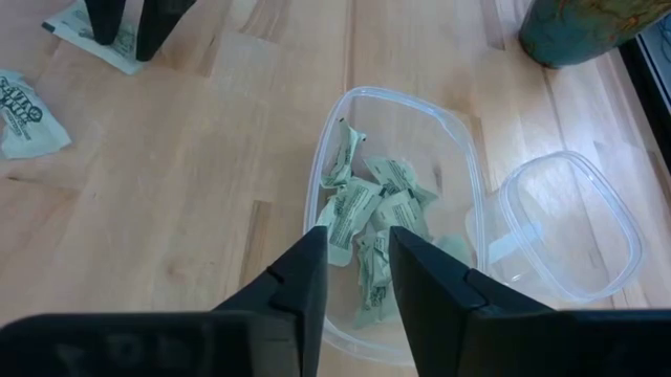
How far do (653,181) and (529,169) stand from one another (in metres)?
0.226

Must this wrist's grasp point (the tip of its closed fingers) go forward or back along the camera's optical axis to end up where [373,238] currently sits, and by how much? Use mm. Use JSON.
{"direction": "forward", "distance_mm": 91}

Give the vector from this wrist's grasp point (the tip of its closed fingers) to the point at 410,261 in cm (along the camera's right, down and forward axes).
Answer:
(0.9, 0.1, -2.2)

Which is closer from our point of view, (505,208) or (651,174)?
(505,208)

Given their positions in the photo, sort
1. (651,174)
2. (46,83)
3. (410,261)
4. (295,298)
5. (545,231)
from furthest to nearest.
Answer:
(651,174) → (545,231) → (46,83) → (410,261) → (295,298)

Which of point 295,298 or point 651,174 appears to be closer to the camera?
point 295,298

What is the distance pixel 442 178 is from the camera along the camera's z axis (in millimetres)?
253

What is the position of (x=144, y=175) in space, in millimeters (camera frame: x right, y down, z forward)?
(-106, -6, 189)

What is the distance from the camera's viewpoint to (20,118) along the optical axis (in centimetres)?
17.5

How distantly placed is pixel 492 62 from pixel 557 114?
0.081m

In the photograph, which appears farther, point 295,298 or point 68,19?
point 68,19

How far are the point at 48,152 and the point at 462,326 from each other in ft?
0.700

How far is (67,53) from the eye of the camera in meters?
0.204

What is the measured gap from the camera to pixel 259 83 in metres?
0.238

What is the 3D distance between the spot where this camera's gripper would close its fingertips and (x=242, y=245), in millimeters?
103

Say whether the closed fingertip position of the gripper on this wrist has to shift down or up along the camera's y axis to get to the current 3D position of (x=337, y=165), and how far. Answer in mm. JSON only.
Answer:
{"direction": "up", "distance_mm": 31}

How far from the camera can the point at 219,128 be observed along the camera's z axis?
0.215 metres

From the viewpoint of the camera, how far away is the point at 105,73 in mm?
206

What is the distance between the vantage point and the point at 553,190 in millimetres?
284

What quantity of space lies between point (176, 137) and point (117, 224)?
0.059 metres

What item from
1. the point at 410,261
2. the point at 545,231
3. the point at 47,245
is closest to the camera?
the point at 410,261

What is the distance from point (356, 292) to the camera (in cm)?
19.6

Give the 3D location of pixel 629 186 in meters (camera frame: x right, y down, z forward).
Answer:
(0.277, 0.001, 0.318)

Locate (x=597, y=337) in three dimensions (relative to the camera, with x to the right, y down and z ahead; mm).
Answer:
(28, 16, 36)

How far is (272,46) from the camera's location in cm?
25.5

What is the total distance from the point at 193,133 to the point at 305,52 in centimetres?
10.9

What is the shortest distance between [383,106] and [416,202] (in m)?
0.086
